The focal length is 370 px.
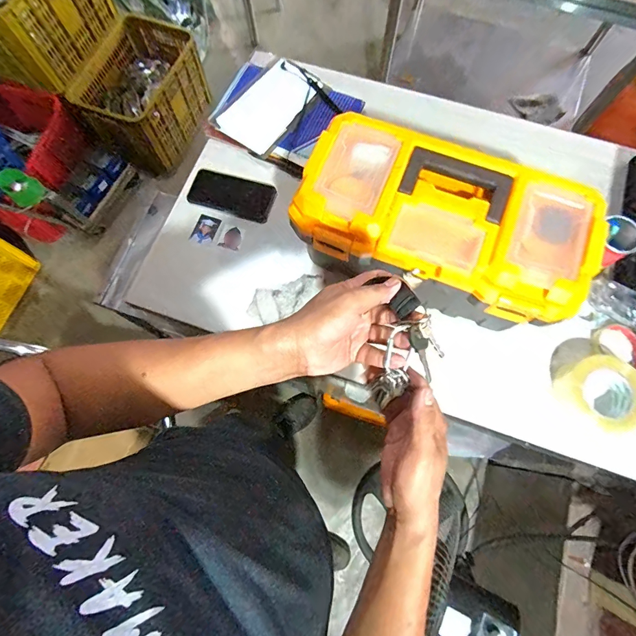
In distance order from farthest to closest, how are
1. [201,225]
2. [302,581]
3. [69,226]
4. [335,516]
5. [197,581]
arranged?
[69,226]
[335,516]
[201,225]
[302,581]
[197,581]

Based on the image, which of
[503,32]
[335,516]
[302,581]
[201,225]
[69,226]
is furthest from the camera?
[503,32]

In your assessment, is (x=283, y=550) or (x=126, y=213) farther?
(x=126, y=213)

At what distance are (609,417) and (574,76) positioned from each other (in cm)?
198.1

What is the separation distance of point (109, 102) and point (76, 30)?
0.28 metres

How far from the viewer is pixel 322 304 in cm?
33.9

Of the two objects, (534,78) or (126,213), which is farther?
(534,78)

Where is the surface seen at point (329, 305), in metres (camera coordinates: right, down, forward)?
(0.010, -0.011, 0.335)

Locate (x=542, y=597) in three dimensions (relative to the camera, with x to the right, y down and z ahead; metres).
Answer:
(0.565, 0.703, 0.918)

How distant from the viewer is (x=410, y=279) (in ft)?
1.79

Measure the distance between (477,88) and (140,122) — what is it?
1.89 meters

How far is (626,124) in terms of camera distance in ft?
4.81

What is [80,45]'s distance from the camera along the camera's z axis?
1579 millimetres

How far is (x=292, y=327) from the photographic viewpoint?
0.34m

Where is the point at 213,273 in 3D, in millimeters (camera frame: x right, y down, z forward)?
(-207, -88, 736)

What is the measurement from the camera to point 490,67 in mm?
2126

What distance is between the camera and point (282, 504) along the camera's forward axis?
393 millimetres

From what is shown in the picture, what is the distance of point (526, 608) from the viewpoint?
0.95m

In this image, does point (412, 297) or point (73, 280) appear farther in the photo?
point (73, 280)

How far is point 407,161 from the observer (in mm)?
542

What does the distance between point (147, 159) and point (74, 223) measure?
1.426 ft

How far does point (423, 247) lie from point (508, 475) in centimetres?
109.3

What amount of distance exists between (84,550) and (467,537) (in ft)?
4.70
